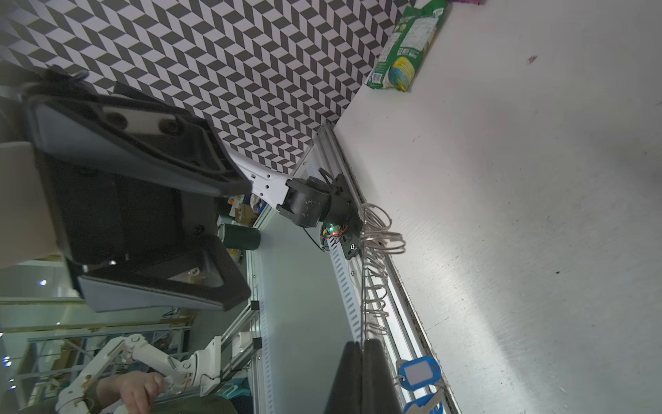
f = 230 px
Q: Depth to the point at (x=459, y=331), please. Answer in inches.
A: Roughly 11.8 in
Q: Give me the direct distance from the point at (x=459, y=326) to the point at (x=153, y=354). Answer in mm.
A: Roughly 974 mm
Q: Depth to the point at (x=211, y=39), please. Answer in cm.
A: Roughly 44.3 cm
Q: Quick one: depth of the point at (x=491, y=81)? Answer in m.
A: Roughly 0.332 m
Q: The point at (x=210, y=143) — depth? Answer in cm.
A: Roughly 13.1 cm
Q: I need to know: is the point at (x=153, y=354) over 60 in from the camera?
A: No
